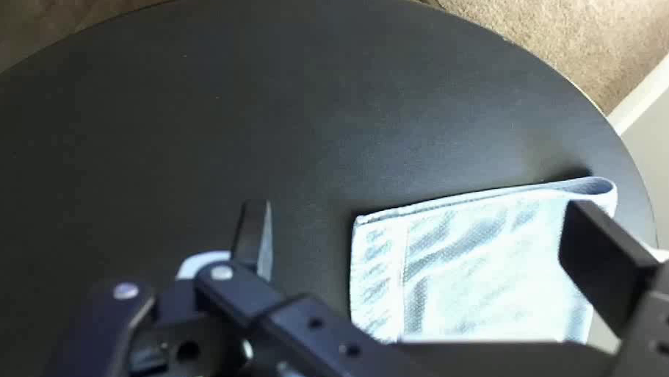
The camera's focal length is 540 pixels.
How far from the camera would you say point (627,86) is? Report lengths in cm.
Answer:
Estimated at 163.6 centimeters.
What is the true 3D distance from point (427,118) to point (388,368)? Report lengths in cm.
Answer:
Somewhere around 52.5 centimeters.
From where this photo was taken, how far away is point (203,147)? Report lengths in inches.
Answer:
Maybe 21.1 inches.
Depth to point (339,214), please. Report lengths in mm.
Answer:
The camera is 605 millimeters from point (339,214).
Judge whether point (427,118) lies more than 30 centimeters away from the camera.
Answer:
Yes
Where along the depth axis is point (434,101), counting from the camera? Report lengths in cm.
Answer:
The depth is 58.0 centimeters.
